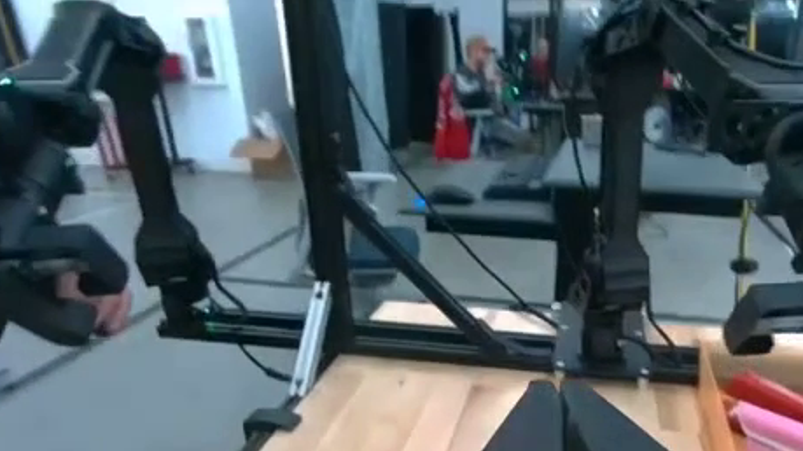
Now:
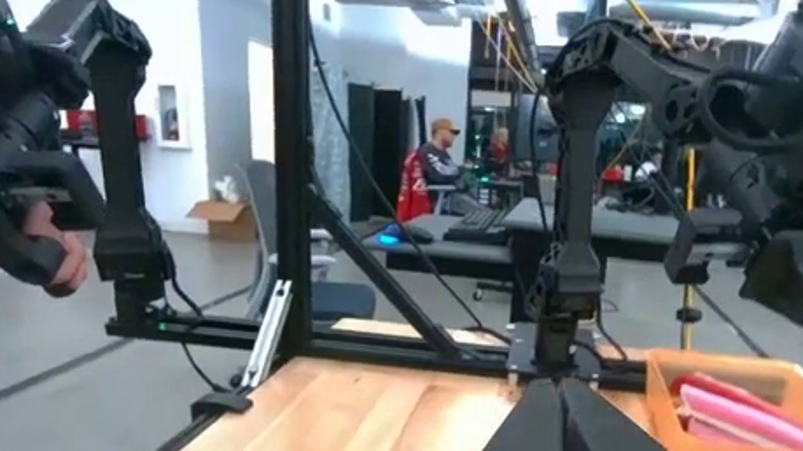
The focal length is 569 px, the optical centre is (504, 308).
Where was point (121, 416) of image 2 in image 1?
[189, 366]
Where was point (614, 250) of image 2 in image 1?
[667, 206]
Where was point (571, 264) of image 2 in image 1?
[617, 258]
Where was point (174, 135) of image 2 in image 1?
[208, 72]
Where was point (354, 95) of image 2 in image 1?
[384, 16]
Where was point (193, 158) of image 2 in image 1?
[229, 95]
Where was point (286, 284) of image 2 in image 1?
[324, 285]
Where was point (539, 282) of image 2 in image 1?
[584, 276]
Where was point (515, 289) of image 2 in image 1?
[559, 249]
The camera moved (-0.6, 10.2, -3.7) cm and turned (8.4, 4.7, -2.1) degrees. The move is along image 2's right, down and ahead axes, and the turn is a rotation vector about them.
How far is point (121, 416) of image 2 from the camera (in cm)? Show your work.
In image 1: (189, 366)
Lens distortion: small
Without the rotation = (189, 366) rotated by (-8.4, -4.7, 2.1) degrees = (112, 444)
Disparity in y = 444 − 416 = 28 px
Pixels from centre = 444 − 308 = 136 px
Depth = (focal length × move down − pixels from centre × move ahead) / disparity = (569 × 10.2 − 136 × (-3.7)) / 28 = (5803.8 − (-503.2)) / 28 = 6307 / 28 = 225.2 cm
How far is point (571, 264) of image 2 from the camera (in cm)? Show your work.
In image 1: (617, 258)
Lens distortion: small
Without the rotation = (617, 258) rotated by (-8.4, -4.7, 2.1) degrees = (569, 345)
Disparity in y = 345 − 264 = 81 px
Pixels from centre = 345 − 308 = 37 px
Depth = (focal length × move down − pixels from centre × move ahead) / disparity = (569 × 10.2 − 37 × (-3.7)) / 81 = (5803.8 − (-136.9)) / 81 = 5940.7 / 81 = 73.3 cm
